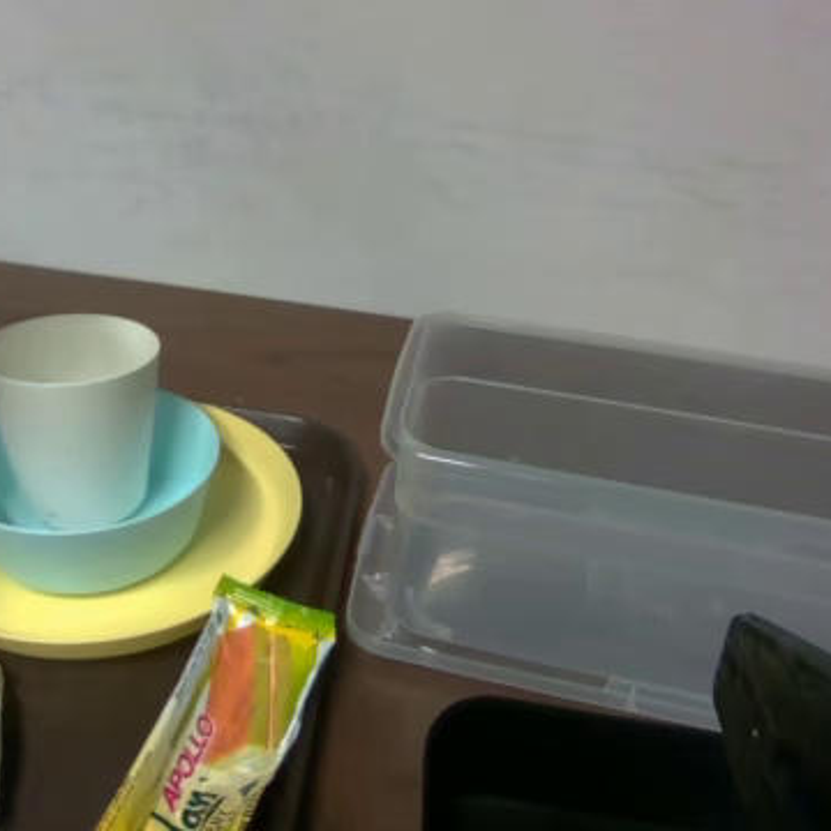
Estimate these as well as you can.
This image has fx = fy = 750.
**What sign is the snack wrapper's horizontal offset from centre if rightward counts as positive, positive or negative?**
Negative.

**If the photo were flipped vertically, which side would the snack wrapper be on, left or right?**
Left.

